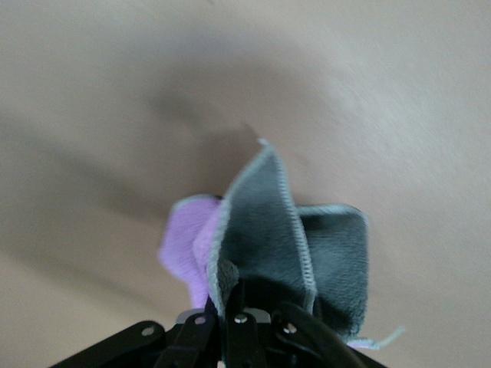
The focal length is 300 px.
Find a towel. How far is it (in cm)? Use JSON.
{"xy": [299, 254], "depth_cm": 17.6}
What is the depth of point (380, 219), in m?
0.19
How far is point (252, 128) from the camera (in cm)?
18.2
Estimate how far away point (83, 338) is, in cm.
25.7
